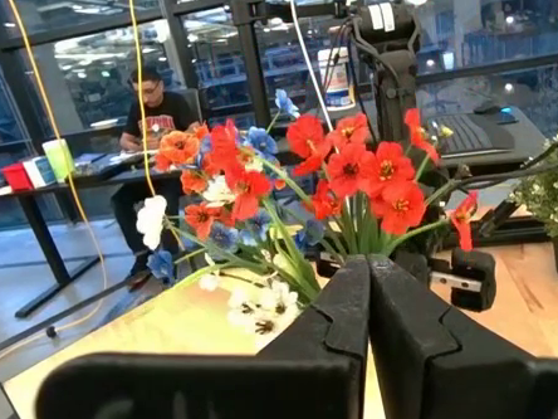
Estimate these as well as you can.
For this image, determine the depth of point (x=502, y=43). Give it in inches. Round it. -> 117 in
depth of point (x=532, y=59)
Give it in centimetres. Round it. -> 297 cm
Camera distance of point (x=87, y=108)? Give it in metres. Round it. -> 3.62 m
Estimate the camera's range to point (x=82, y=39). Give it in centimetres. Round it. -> 348 cm
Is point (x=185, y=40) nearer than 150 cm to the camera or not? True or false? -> false
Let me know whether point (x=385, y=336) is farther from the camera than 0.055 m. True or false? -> true
